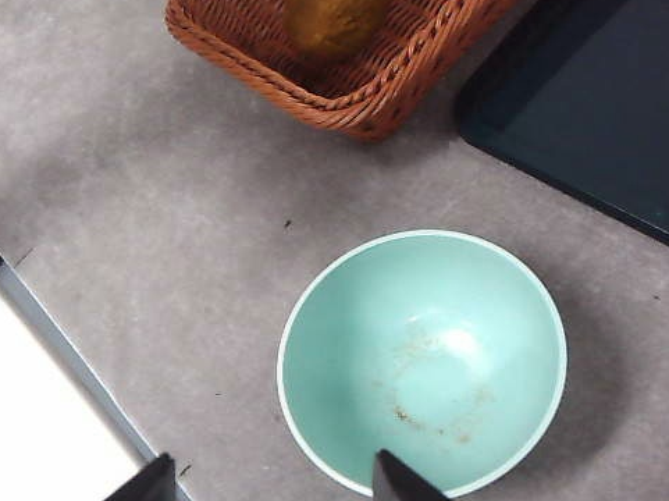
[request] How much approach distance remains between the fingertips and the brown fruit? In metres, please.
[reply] 0.303 m.
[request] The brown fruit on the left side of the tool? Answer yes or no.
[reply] No.
